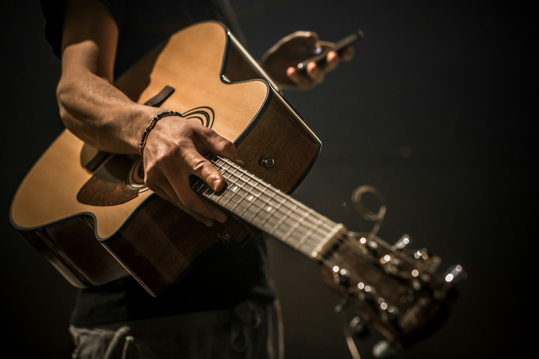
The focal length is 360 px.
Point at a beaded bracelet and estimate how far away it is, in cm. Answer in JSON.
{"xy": [152, 126], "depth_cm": 54.9}
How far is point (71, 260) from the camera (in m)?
0.713
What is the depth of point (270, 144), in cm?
54.9
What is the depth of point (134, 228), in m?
0.549
